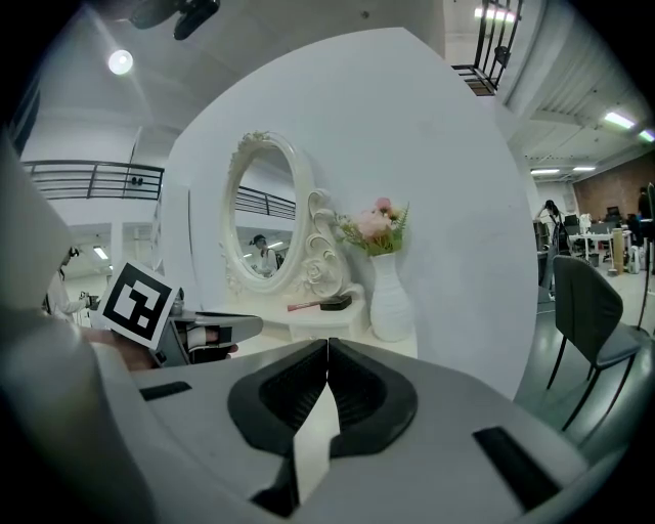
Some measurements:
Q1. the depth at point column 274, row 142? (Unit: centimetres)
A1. Somewhere near 47.5 cm.

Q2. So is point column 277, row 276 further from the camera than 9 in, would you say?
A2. yes

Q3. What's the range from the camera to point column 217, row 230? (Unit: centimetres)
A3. The depth is 82.4 cm.

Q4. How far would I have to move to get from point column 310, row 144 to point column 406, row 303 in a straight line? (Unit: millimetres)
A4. Estimated: 597 mm.

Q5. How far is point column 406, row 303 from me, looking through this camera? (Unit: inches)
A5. 12.3 in or so.

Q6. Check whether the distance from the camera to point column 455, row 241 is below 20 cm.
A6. no

